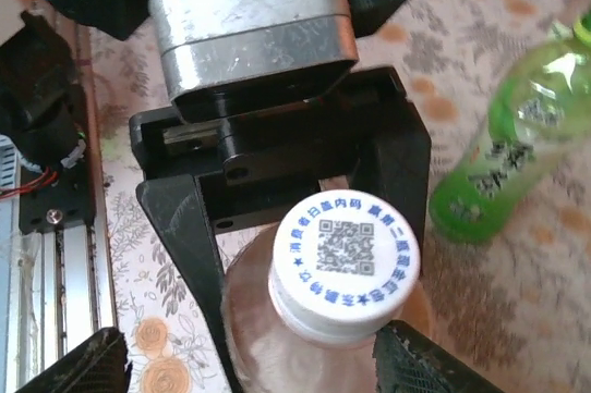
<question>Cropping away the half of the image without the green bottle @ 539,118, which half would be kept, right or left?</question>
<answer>Right</answer>
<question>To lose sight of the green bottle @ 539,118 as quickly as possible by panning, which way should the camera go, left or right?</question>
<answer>Left</answer>
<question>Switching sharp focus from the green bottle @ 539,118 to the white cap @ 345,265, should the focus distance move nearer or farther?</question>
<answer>Nearer</answer>
